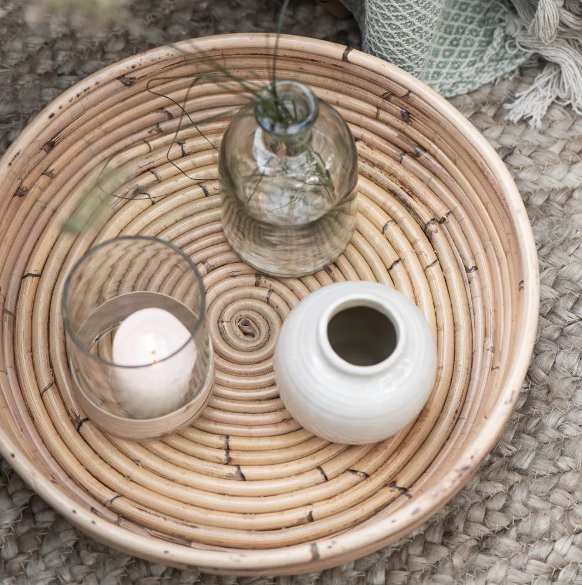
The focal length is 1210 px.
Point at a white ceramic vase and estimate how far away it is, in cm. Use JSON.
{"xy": [355, 362], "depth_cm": 81.7}
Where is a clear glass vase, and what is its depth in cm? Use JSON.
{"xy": [288, 182], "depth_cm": 81.7}
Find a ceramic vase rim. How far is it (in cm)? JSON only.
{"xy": [361, 302], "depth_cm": 77.9}
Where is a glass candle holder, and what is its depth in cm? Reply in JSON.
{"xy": [138, 337], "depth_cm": 82.5}
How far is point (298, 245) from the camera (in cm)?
85.5
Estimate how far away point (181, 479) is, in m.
0.82
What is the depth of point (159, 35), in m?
1.02
